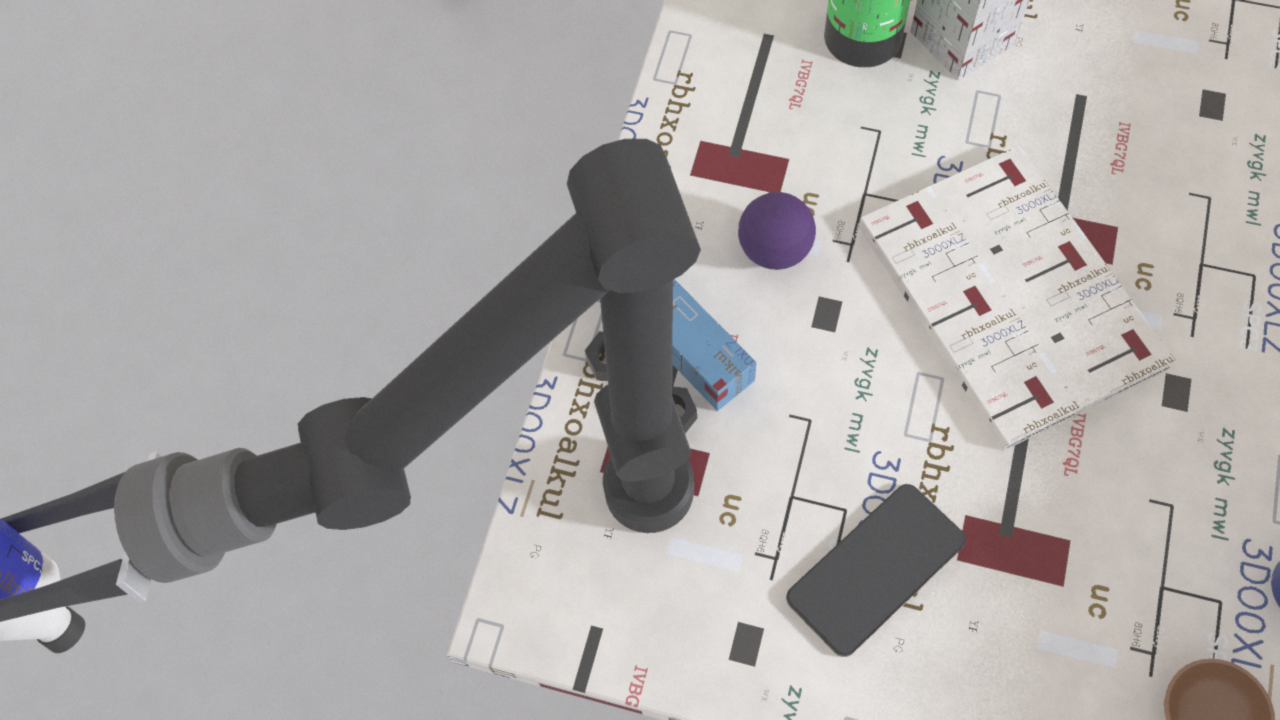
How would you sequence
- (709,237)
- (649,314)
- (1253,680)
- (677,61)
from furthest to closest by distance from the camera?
1. (677,61)
2. (709,237)
3. (1253,680)
4. (649,314)

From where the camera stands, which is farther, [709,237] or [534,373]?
[534,373]

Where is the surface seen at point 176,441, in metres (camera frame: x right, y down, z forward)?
(-0.643, 0.113, 1.879)

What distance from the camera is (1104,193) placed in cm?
124.4

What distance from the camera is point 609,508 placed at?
1126 millimetres

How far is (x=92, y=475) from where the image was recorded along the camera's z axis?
6.115ft

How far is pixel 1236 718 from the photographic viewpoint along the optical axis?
3.420ft

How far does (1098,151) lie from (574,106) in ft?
3.264

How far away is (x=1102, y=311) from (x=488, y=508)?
0.915 m

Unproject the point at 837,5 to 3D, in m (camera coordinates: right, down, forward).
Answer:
(0.183, -0.329, 1.257)

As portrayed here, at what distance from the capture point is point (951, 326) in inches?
46.29

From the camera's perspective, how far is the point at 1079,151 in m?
1.263

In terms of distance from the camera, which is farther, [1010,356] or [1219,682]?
[1010,356]

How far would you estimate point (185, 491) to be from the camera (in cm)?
82.5

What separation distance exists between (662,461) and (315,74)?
4.445 ft

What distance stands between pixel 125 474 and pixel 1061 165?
33.90 inches

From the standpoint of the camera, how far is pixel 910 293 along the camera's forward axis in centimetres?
119.2
